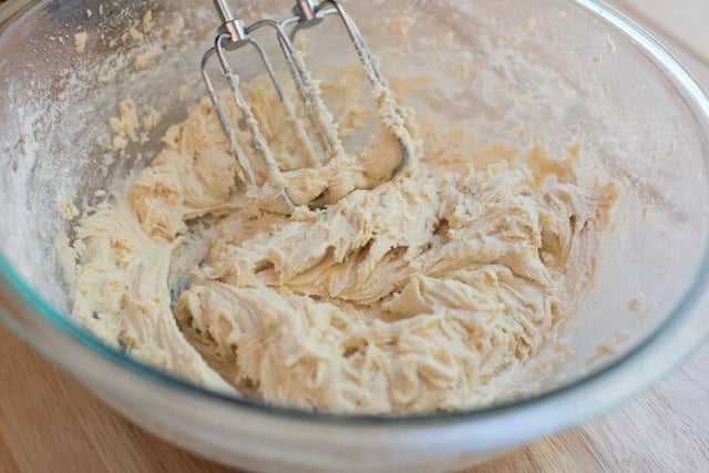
distance from camera to the spot at pixel (706,320):
26 cm
depth reading for the spot at pixel (124,337):
30 cm
sensor-to-sticky dough near (343,273) distance:
33 cm
camera depth of the spot at pixel (663,186):
31 cm
the spot at pixel (299,242) distance from viewpoint:
33 cm
the spot at pixel (299,242) → the sticky dough near (343,273) length:
2 cm
